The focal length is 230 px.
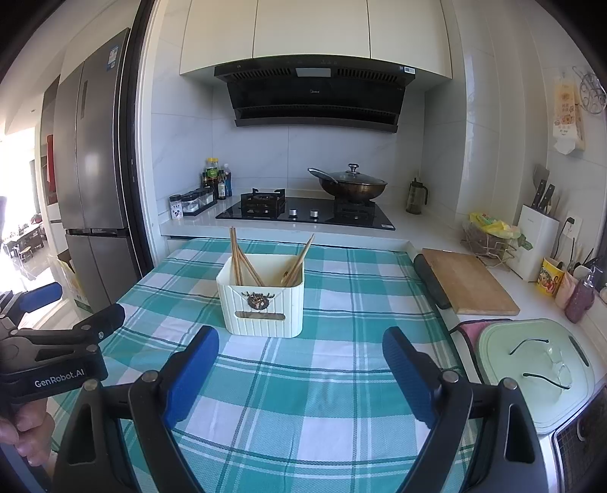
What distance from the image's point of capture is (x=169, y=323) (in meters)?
0.461

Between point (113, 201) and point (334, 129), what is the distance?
1.198m

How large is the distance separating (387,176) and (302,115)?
1.924 ft

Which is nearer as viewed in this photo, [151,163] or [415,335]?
[415,335]

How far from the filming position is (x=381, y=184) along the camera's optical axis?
929 millimetres

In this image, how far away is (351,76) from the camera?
80.1 cm

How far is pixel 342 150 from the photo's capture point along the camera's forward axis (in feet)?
3.906

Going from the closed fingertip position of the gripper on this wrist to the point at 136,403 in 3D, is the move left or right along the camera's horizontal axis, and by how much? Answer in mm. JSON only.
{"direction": "left", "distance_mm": 60}

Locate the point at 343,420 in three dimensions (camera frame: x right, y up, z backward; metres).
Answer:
(0.068, -0.241, -0.293)

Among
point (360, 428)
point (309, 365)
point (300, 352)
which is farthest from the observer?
point (300, 352)

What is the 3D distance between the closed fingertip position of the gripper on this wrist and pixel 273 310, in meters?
0.297

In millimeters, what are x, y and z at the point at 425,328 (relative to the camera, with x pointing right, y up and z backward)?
(287, -150, -463)

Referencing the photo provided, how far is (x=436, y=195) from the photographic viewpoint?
0.966 metres

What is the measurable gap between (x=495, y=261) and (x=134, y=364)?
1.100 meters

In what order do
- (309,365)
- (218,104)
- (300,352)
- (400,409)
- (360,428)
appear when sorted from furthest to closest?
1. (218,104)
2. (300,352)
3. (309,365)
4. (400,409)
5. (360,428)

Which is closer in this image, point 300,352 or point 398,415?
point 398,415

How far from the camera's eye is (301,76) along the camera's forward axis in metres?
0.842

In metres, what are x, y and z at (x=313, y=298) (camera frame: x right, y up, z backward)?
(0.034, -0.088, -0.572)

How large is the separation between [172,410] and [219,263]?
68.5cm

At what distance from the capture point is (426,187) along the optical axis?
3.433 ft

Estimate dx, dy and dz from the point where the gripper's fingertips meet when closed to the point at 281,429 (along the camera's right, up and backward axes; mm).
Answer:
(-27, -209, -149)

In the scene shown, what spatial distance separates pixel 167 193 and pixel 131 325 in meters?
0.698

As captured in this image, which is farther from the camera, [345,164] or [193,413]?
[345,164]

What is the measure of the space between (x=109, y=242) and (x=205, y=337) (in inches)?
48.77

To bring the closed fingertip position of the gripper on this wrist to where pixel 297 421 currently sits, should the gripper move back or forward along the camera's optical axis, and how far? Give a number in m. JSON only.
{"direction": "forward", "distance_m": 0.164}

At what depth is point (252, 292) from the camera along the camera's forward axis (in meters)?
0.399

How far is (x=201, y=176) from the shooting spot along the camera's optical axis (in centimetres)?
118.9
